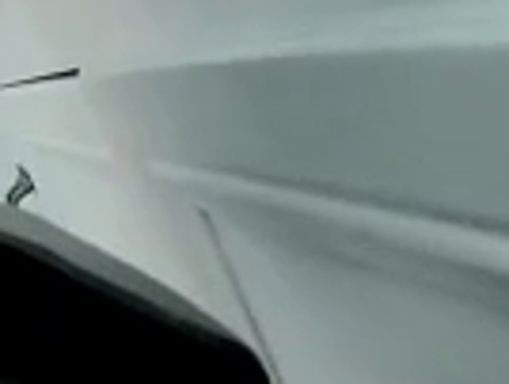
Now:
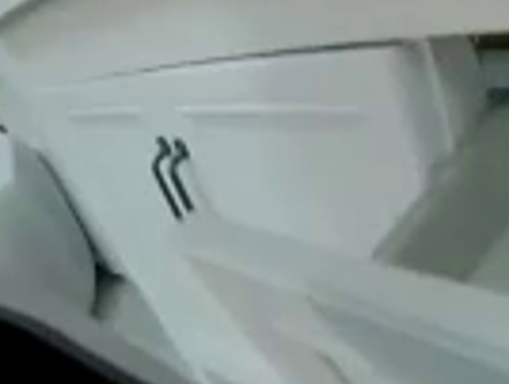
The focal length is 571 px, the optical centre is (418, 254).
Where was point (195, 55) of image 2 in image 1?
[9, 75]
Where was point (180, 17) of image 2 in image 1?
out of view
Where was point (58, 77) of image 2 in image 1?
out of view
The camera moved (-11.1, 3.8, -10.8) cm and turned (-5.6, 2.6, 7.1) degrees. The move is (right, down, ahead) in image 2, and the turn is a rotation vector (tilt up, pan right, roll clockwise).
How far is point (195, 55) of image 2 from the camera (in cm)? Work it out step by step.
Match in image 1: (9, 75)
Lens distortion: too large to triangulate
Depth ≈ 37.4 cm
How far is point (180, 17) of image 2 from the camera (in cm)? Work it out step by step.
Match in image 1: out of view, so can't triangulate
Depth ≈ 35.7 cm
